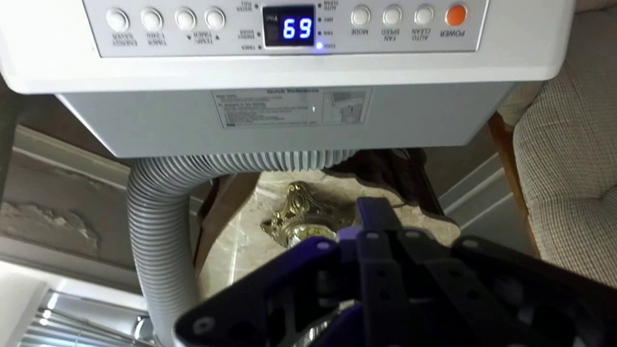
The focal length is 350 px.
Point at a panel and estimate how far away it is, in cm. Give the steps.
Pixel: (236, 37)
Edge pixels: (91, 28), (482, 28)
Size in the image = 482 - 91 = 391 px
True size ≈ 30.9 cm
Depth = focal length × true size / size in the image = 350 × 30.9 / 391 = 27.7 cm
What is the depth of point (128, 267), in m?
1.165
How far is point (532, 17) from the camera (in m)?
0.289
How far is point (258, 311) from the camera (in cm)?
9.1
